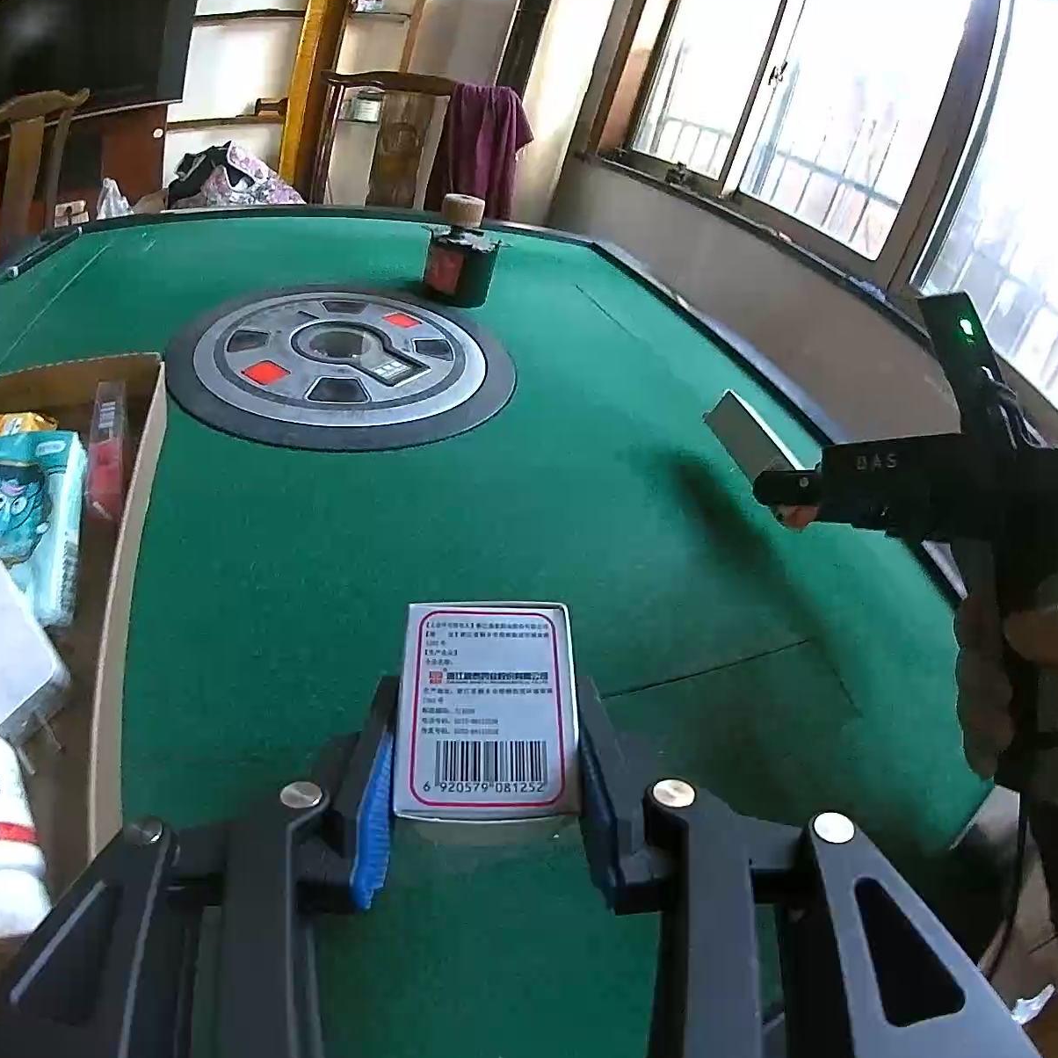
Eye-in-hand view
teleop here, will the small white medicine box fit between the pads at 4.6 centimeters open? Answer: Yep.
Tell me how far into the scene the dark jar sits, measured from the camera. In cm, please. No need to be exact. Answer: 39
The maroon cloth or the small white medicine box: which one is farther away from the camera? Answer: maroon cloth
